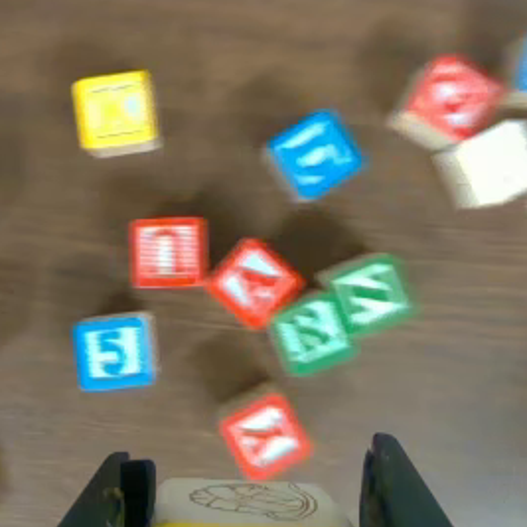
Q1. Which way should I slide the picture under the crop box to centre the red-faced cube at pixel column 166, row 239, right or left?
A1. Right.

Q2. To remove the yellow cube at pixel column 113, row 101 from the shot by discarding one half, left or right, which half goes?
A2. Left.

